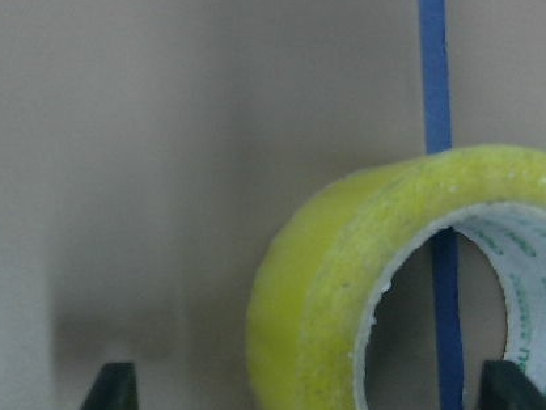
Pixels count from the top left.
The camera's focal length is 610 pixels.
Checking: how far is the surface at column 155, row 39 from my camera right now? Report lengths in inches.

7 inches.

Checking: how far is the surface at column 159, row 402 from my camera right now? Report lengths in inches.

7 inches.

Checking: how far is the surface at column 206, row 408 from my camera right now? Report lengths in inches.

7 inches.

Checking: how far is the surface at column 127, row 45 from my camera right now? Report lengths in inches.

7 inches.

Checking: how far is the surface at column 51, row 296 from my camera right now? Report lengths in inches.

7 inches.

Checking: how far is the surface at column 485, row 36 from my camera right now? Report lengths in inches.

8 inches.

